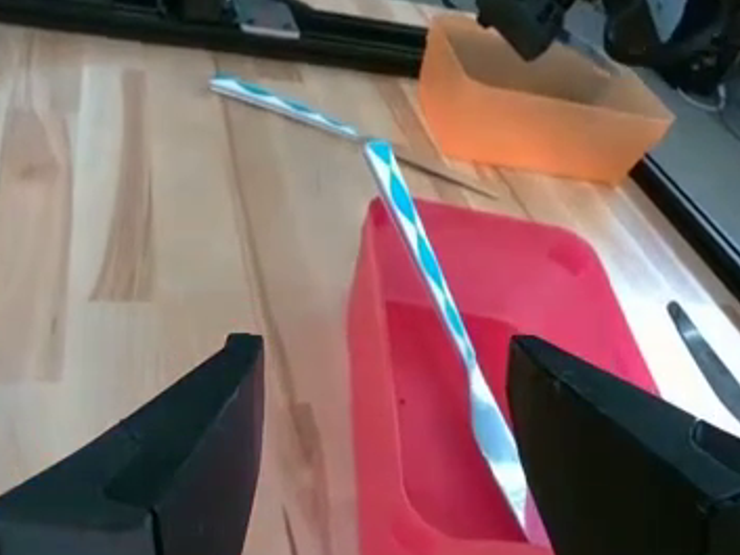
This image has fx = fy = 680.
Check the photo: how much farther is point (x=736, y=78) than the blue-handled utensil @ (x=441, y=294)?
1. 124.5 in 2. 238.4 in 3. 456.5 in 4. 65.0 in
1
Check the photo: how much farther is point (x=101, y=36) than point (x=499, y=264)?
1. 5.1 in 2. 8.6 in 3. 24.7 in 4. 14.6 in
1
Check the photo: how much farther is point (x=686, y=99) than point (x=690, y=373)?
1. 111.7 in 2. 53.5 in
1
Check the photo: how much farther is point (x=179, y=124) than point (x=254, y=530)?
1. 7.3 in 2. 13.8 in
1
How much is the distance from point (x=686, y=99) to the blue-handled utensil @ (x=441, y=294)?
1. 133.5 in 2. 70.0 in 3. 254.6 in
1
